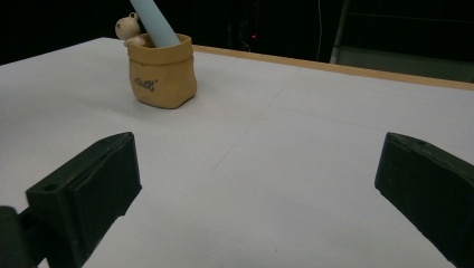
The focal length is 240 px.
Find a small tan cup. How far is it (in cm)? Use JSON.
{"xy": [163, 83], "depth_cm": 28.4}
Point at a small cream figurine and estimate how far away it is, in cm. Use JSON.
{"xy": [128, 26], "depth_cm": 26.6}
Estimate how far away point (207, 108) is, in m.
0.304
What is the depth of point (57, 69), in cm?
42.9
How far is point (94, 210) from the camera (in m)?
0.062
